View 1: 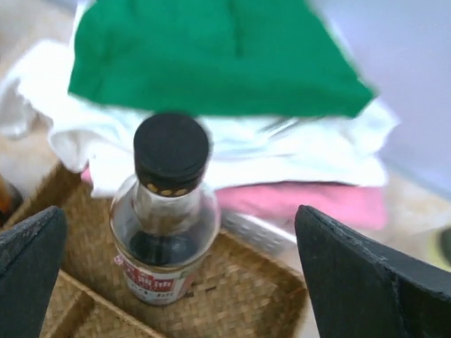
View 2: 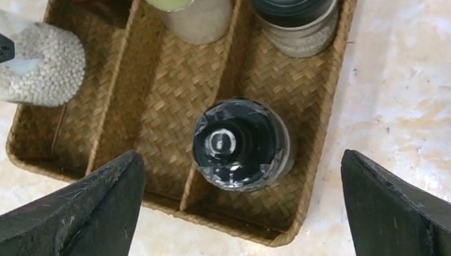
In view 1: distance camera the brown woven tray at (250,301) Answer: The camera is 14.8 inches from the brown woven tray at (250,301).
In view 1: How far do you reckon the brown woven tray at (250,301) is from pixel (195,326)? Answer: About 2.3 inches, straight-line.
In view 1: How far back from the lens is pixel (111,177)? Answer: Looks like 11.2 inches.
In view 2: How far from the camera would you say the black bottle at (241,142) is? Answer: 8.5 inches or so.
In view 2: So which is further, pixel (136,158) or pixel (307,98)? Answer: Looks like pixel (307,98).
